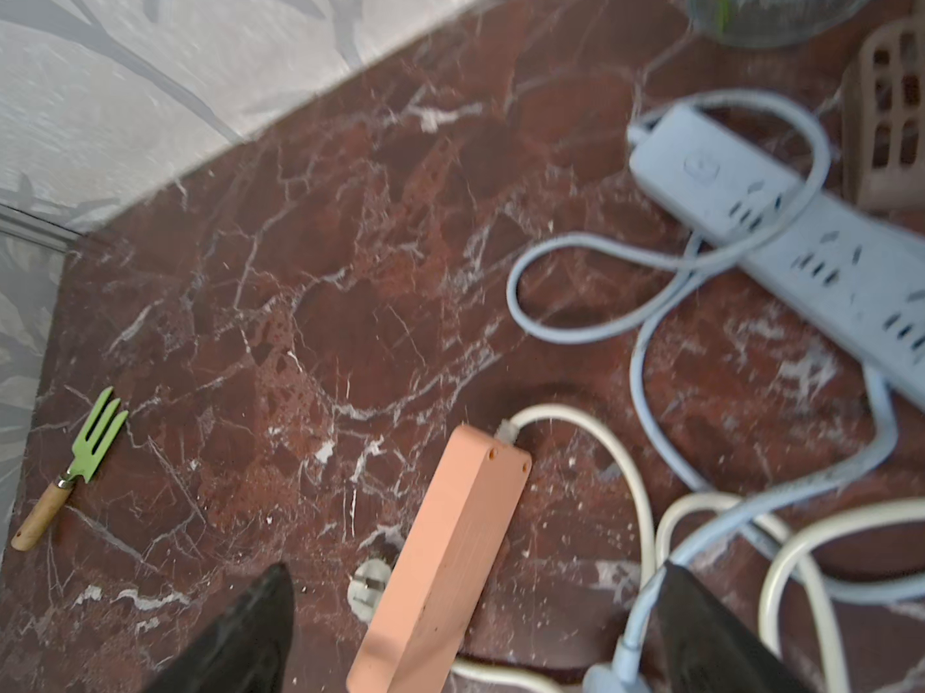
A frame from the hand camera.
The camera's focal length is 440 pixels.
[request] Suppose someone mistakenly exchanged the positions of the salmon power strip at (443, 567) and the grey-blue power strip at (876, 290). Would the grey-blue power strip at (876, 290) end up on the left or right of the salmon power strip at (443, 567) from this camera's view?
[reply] left
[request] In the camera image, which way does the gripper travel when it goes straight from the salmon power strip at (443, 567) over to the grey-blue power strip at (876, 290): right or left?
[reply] right
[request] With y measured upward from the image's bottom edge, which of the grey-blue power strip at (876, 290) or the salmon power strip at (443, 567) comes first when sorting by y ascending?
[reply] the salmon power strip
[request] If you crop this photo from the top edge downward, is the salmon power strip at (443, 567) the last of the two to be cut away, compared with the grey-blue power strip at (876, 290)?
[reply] yes
